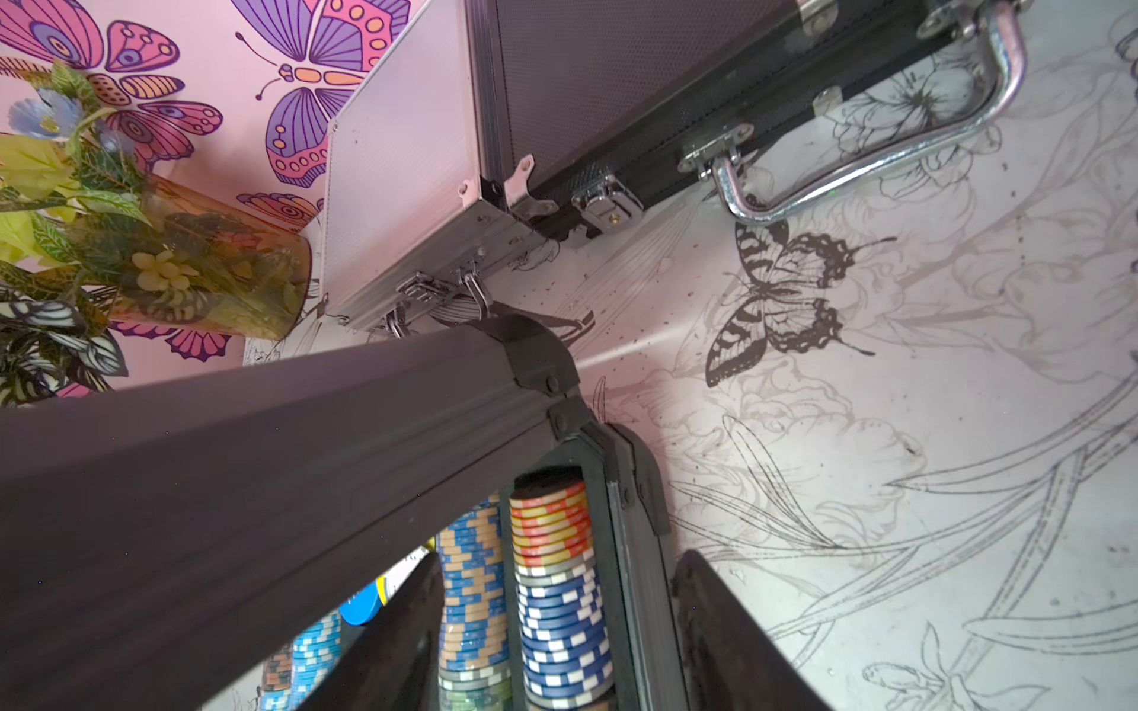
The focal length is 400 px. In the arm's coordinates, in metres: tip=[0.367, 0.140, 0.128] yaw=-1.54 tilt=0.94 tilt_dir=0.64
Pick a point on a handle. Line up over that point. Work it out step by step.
Handle: pixel (997, 23)
Going straight down, the gripper lands at: (717, 522)
Offset right in the picture ≈ 0.118 m
Offset up in the picture ≈ 0.163 m
Picture right, in the arm's axes = (cos(yaw), sin(yaw)) = (cos(-1.54), sin(-1.54)) = (0.031, -1.000)
Picture up, in the arm's axes = (-sin(yaw), cos(yaw)) = (1.000, 0.031)
Move = offset right × picture right + offset up × picture up = 0.118 × (0.031, -1.000) + 0.163 × (1.000, 0.031) = (0.167, -0.113) m
New position = tip + move = (0.367, 0.140) + (0.167, -0.113) = (0.534, 0.027) m
Length of the move = √(0.167² + (-0.113)²) = 0.202 m
Already lined up (within 0.02 m)? 0.202 ≥ 0.02, so no
